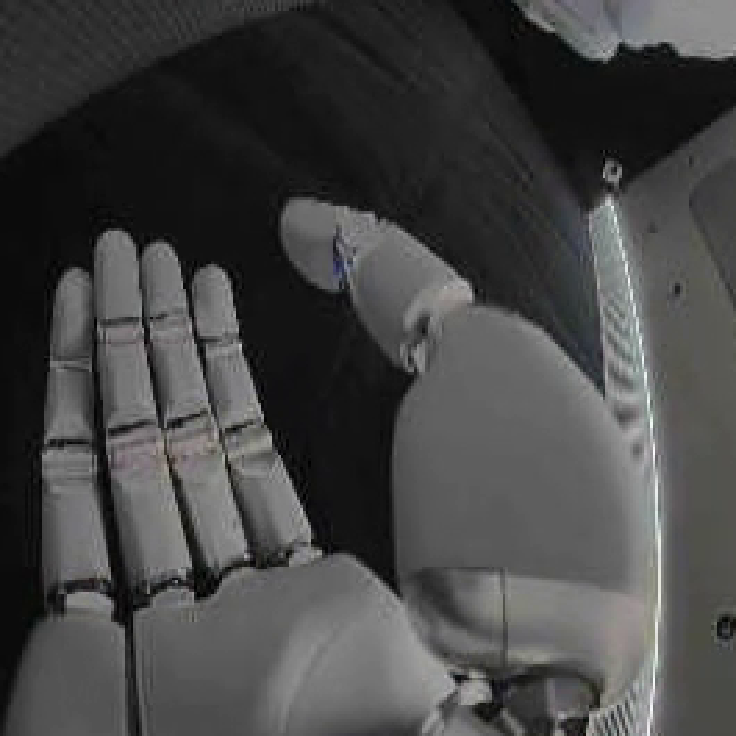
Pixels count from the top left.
How far off is the spot at <193, 26> from whoever took this picture?
I'd say 262 mm.
Is the spot at <206, 15> nearer to the point the photo was taken from than the spot at <51, 118>?
no
The spot at <187, 29> — depth?
258 mm or so.
